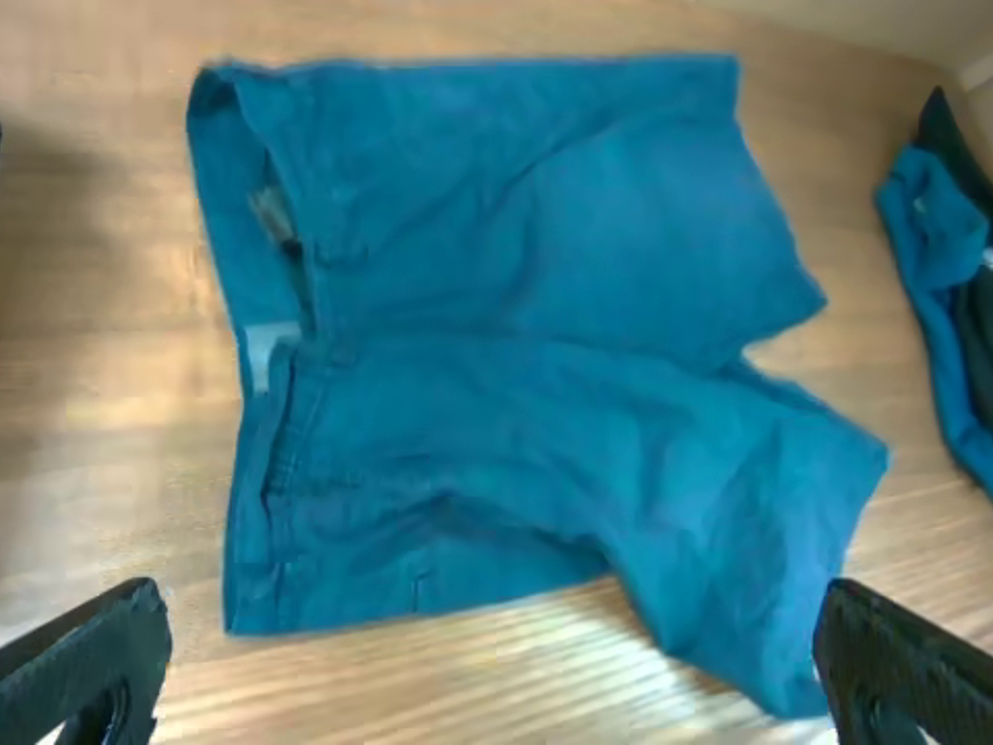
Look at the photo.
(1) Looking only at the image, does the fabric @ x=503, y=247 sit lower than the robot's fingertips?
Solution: No.
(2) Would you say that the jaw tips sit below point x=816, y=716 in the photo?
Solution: No.
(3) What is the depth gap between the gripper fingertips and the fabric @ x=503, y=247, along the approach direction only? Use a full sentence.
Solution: The remaining forward travel before the fingers are even with the fabric @ x=503, y=247 is 36.8cm.
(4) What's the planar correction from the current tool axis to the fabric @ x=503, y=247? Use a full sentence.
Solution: To center the fabric @ x=503, y=247 on the tool axis, the gripper moves 0.4cm to the right and 4.9cm down.
